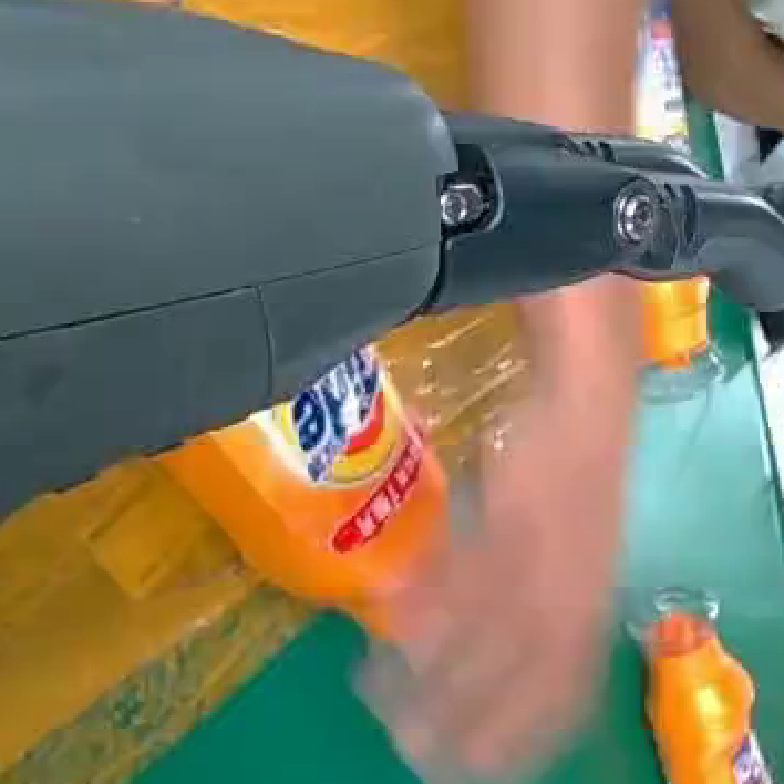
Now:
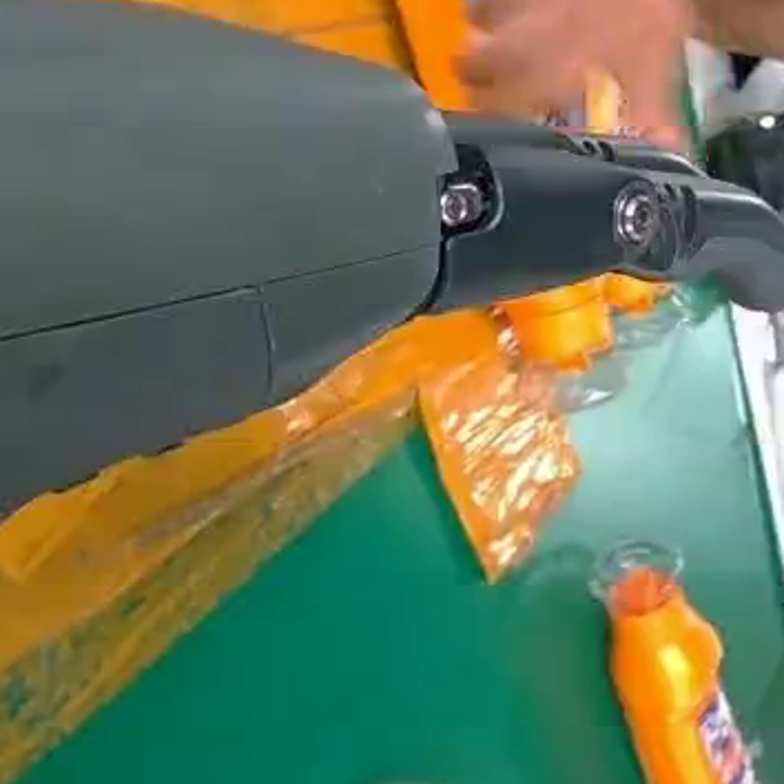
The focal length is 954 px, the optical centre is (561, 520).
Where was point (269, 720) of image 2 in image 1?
[342, 740]
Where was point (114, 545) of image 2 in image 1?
[216, 570]
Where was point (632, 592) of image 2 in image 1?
[670, 634]
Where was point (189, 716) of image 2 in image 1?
[274, 732]
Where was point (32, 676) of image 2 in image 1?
[143, 688]
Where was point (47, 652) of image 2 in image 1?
[157, 666]
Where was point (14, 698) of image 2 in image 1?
[128, 708]
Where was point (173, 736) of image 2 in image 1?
[260, 750]
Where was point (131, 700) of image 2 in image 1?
[226, 715]
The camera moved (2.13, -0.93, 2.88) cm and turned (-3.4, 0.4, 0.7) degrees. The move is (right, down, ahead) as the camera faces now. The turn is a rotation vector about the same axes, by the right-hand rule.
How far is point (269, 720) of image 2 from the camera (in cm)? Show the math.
In image 1: (342, 740)
Lens distortion: small
With the camera's turn undone = (342, 740) rotated by (3.4, -0.4, -0.7) degrees = (340, 684)
Parallax in x = 340 - 269 = 71 px
Pixels from centre = 340 - 561 = -221 px
Depth = (focal length · move right - pixels from centre · move ahead) / parallax = (954 · 2.13 - (-221) · 2.88) / 71 = (2032.02 - (-636.48)) / 71 = 2668.5 / 71 = 37.6 cm
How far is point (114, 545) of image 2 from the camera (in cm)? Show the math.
In image 1: (216, 570)
Lens distortion: small
With the camera's turn undone = (216, 570) rotated by (3.4, -0.4, -0.7) degrees = (209, 518)
Parallax in x = 209 - 114 = 95 px
Pixels from centre = 209 - 561 = -352 px
Depth = (focal length · move right - pixels from centre · move ahead) / parallax = (954 · 2.13 - (-352) · 2.88) / 95 = (2032.02 - (-1013.76)) / 95 = 3045.78 / 95 = 32.1 cm
